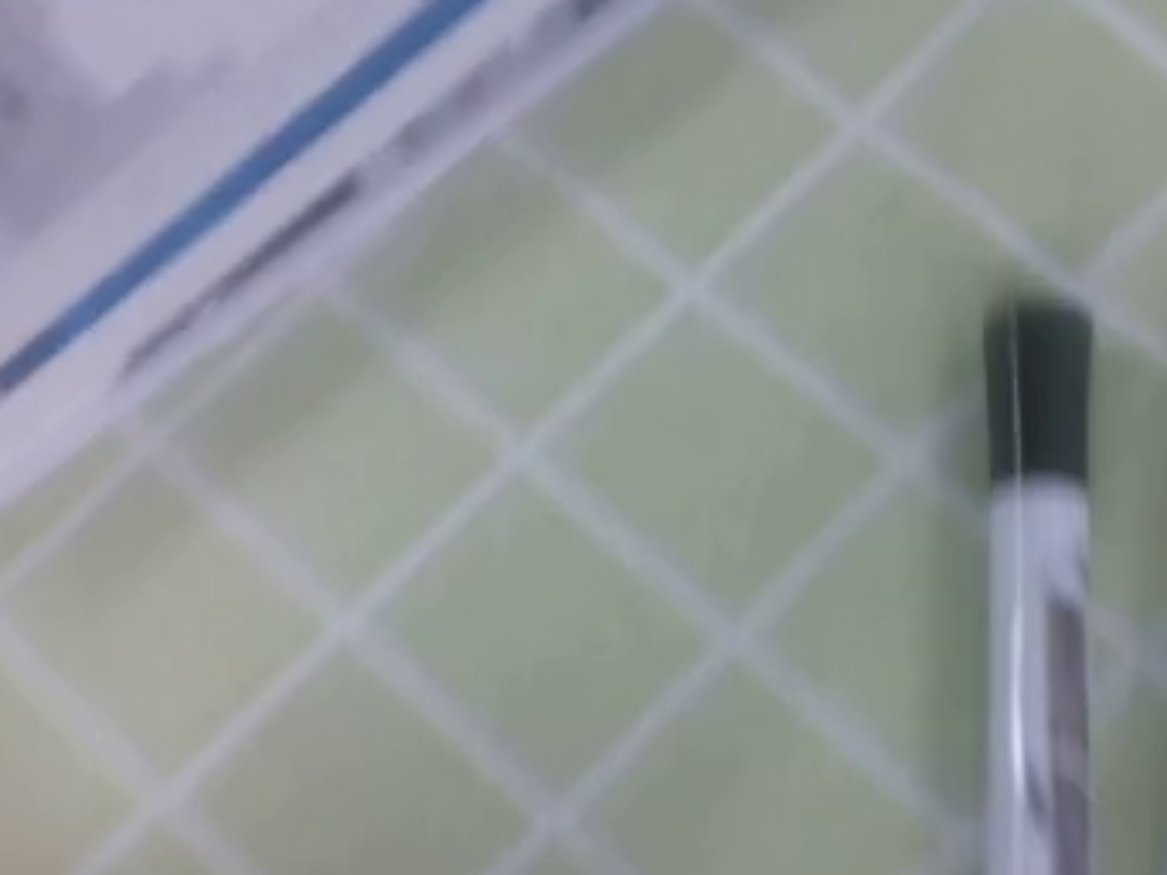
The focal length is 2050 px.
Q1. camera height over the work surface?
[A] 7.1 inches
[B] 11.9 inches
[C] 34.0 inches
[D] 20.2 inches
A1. [B]

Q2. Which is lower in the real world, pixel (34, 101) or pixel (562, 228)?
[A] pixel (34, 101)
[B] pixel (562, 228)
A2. [B]

